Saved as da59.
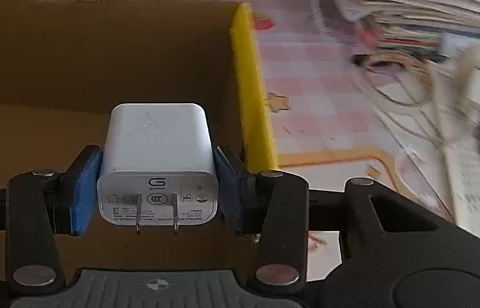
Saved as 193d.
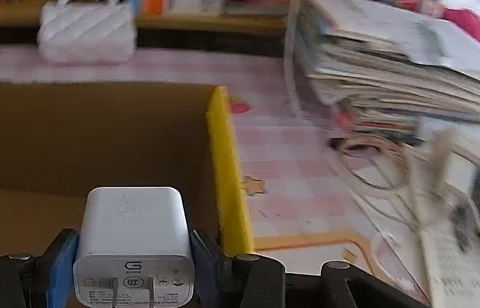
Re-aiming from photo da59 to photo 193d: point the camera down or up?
Up
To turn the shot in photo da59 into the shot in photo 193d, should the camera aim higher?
Yes
